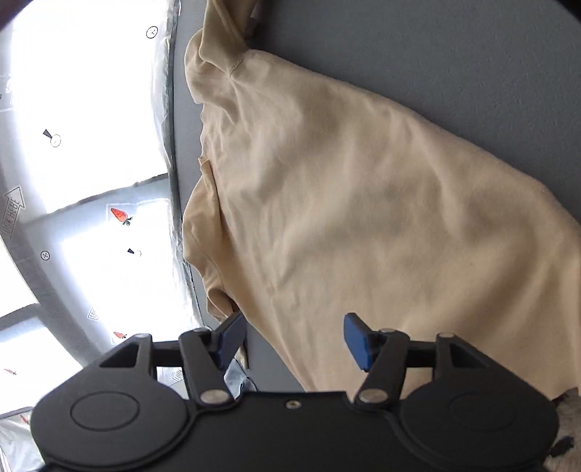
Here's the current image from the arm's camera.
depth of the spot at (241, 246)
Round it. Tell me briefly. Roughly 0.35 m.
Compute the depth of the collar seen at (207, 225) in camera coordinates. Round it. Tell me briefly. Somewhere near 0.39 m.
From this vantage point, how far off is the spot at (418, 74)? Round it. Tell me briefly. About 0.12 m from the camera.
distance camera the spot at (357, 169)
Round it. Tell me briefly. 0.18 m.
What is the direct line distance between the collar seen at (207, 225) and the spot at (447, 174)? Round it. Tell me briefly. Close to 0.34 m.
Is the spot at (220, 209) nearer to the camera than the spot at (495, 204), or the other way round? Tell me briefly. That would be the spot at (495, 204).
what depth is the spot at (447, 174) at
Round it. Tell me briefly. Depth: 0.13 m.
